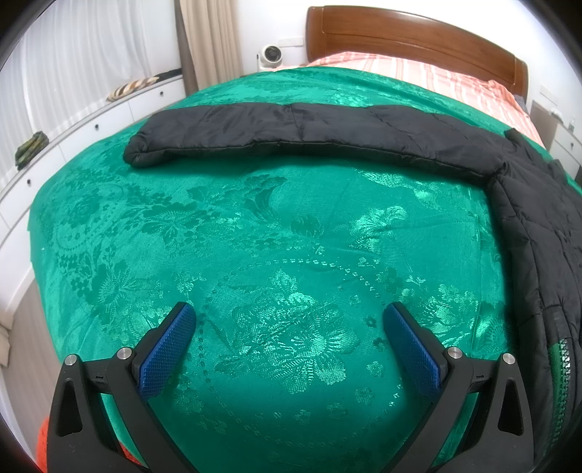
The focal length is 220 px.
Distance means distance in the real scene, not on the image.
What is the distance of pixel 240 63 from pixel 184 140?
235.3cm

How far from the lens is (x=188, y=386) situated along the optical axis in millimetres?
82

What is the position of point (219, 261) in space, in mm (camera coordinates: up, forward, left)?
(-12, 128, 40)

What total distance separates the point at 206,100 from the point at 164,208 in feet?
1.236

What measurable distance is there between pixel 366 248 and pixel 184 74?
2159 mm

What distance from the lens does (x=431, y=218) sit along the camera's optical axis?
0.138m

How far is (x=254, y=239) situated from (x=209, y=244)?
0.096ft

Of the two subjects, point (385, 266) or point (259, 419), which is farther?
point (385, 266)

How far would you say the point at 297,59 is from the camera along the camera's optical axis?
1548 millimetres

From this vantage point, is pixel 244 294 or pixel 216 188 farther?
pixel 216 188

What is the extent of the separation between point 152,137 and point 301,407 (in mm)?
265

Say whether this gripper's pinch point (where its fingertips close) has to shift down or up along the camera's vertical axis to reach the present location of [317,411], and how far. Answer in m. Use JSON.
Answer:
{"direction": "down", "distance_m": 0.038}

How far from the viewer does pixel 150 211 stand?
16.0 cm

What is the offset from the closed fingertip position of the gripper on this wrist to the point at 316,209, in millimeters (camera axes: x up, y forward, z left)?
(56, 18, -19)

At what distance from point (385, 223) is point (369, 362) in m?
0.088

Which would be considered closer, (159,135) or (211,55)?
(159,135)

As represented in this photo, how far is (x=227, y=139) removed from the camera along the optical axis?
0.176 meters

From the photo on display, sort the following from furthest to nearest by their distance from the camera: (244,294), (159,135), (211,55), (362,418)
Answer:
1. (211,55)
2. (159,135)
3. (244,294)
4. (362,418)

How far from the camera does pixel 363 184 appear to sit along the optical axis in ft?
0.522

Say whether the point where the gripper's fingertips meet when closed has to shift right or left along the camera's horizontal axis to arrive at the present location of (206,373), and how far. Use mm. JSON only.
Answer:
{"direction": "left", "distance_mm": 38}

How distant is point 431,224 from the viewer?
0.442 ft

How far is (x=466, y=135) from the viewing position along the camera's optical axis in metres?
0.184

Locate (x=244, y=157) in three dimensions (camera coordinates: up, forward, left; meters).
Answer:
(0.078, 0.197, 0.040)

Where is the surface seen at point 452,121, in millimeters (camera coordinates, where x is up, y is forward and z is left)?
(166, 214, -230)

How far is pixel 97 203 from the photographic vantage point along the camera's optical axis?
0.580 feet

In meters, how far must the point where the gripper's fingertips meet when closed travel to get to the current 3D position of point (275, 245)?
0.033

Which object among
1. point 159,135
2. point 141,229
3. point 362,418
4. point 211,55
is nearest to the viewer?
point 362,418
